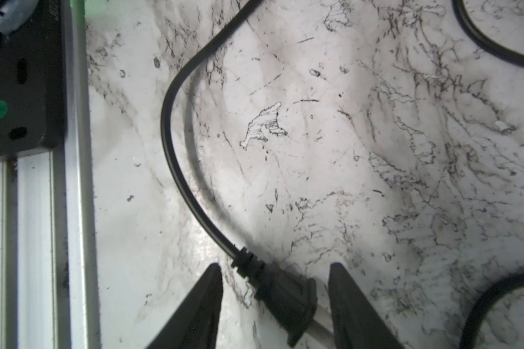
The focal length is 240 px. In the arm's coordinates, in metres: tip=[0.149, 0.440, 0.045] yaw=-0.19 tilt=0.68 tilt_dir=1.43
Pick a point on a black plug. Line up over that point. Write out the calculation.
Black plug: pixel (286, 291)
Where the gripper would land: (280, 261)
Gap right in the image ≈ 0.003 m
Gap up in the image ≈ -0.007 m
Image right, in the arm's axes = (cos(yaw), sin(yaw)) = (cos(-0.19), sin(-0.19)) = (0.982, -0.189)
Image up, in the arm's axes = (-sin(yaw), cos(yaw)) = (0.189, 0.982)
Move = gap right × image right + gap up × image up = 0.003 × (0.982, -0.189) + (-0.007) × (0.189, 0.982) = (0.002, -0.007) m
Goal = tip + move = (0.149, 0.440) + (0.002, -0.007) = (0.151, 0.433) m
Distance to move = √(0.002² + (-0.007)²) = 0.007 m
Lined up to begin with (within 0.02 m)? 0.007 < 0.02, so yes
